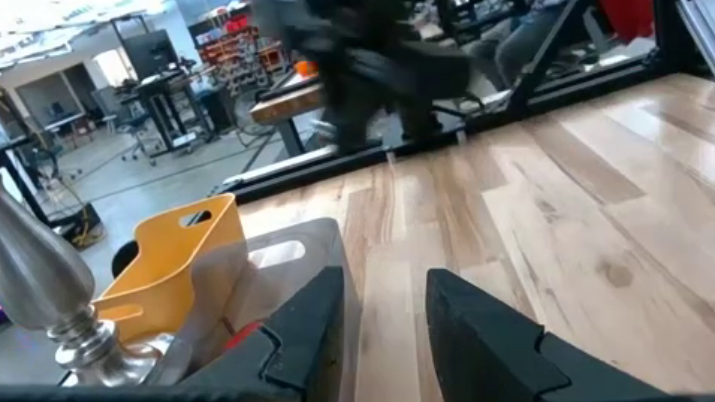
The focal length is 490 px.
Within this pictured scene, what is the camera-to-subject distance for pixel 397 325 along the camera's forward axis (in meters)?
0.387

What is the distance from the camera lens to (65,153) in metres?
4.640

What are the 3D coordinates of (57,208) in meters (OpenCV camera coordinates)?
(-2.800, 0.071, 4.427)

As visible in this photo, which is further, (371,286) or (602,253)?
(371,286)

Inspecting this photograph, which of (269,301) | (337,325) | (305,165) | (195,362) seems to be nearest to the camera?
(337,325)

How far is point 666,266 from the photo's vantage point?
34.6cm

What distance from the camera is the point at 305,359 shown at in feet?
0.215

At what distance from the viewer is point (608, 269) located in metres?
0.363

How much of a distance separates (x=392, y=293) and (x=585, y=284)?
0.156 m

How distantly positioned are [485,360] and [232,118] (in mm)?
5407

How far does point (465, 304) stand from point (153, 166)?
18.349 feet

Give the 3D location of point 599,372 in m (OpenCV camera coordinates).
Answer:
(0.031, 0.022, 0.061)

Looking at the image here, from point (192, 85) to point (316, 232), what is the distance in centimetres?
505.9

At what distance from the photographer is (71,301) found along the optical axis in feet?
1.093

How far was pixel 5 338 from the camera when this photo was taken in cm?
285.5

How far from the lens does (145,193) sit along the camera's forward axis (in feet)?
14.880

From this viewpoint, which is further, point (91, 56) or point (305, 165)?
point (91, 56)

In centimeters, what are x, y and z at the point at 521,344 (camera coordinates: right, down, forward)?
(2.3, 2.1, 6.9)

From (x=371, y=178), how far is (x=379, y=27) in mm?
404

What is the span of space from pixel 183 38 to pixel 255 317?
4979 mm

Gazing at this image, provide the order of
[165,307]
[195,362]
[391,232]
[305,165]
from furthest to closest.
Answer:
[305,165]
[391,232]
[165,307]
[195,362]

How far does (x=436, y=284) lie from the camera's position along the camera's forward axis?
0.098 m

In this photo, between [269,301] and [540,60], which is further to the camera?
[540,60]
